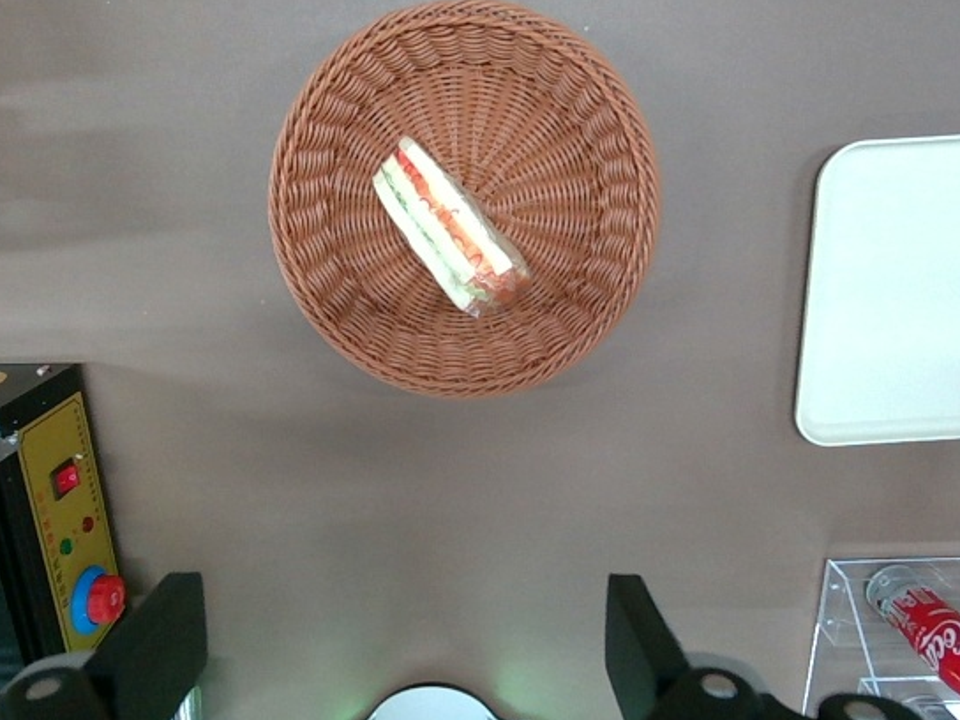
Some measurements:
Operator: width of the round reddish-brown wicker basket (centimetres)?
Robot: 29.1
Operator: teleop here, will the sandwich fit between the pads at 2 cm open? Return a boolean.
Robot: False
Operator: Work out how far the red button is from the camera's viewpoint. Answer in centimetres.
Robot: 57.8
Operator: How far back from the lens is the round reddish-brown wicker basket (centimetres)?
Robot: 56.5
